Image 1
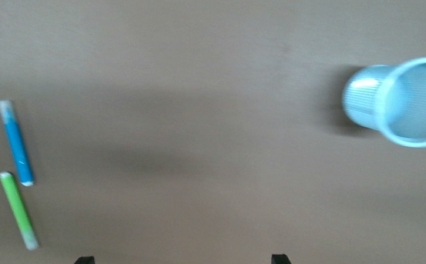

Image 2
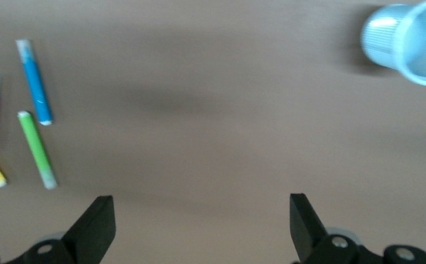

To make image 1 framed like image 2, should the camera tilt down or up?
down
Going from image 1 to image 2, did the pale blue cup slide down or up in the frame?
up
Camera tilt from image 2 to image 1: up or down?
up
